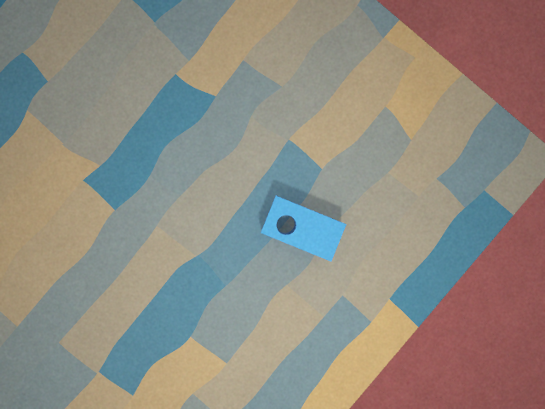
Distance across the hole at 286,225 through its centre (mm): 23
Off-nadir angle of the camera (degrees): 0
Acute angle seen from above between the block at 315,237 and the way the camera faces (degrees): 71
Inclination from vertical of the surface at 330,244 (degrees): 90
